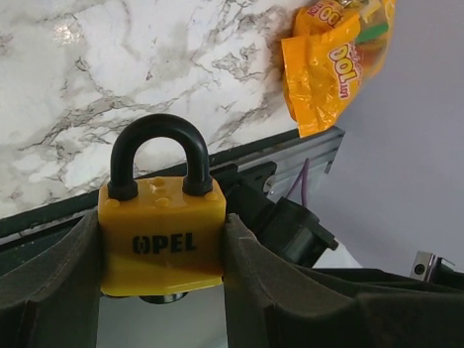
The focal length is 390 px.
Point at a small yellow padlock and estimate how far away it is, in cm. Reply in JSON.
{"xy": [161, 224], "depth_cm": 12.8}
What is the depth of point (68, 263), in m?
0.093
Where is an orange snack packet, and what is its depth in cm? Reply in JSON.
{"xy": [336, 47], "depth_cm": 43.3}
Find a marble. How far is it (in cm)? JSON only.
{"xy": [18, 44], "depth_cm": 25.5}
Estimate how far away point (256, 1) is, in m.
0.391
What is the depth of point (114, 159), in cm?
12.8
